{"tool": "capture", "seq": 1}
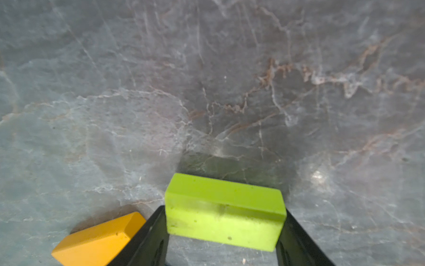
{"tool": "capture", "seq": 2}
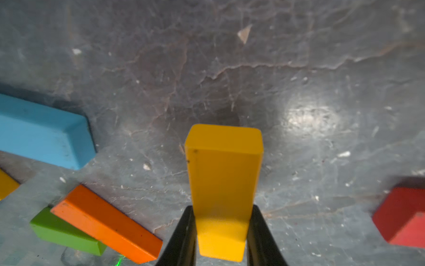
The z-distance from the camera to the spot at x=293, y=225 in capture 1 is 7.6cm.
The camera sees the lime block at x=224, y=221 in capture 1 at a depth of 8.1cm.
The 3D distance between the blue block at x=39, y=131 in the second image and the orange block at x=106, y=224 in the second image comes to 8.2cm.
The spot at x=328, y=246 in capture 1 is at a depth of 9.8cm.
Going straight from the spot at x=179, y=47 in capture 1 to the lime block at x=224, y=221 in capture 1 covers 7.8cm.
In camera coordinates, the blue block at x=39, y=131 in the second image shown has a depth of 8.6cm.
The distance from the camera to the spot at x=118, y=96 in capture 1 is 8.2cm.
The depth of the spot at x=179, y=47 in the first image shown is 6.6cm.
